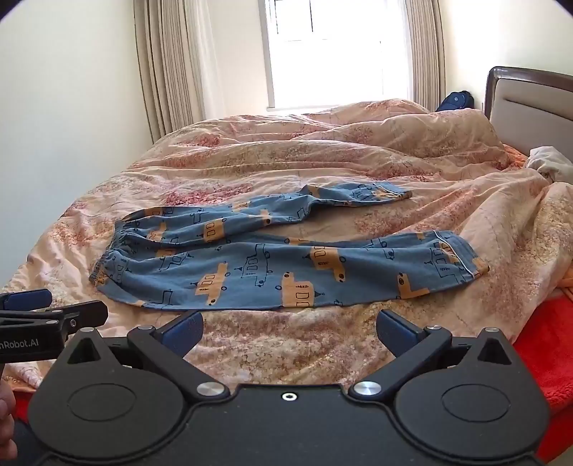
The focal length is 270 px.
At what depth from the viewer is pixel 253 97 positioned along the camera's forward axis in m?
2.423

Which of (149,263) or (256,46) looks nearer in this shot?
(149,263)

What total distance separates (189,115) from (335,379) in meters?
2.769

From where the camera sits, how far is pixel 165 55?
197.6 cm

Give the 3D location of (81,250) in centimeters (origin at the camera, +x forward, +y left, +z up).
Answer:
(48.5, 48.4, -0.5)

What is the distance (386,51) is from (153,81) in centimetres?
274.6

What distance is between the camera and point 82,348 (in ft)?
0.213

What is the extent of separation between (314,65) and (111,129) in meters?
2.350

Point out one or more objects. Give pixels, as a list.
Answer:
- padded headboard [530,108]
- red blanket [544,362]

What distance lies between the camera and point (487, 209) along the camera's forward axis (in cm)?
39.3

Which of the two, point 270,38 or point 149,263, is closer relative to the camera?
point 149,263

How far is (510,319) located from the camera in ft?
0.876

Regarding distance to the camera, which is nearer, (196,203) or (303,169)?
(196,203)

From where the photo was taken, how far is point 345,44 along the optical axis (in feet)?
8.353

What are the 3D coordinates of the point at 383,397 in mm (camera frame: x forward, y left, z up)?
(54, -22, -35)

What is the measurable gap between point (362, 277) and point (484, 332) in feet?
0.920

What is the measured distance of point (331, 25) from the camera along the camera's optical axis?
7.940 feet

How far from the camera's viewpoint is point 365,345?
28.5cm
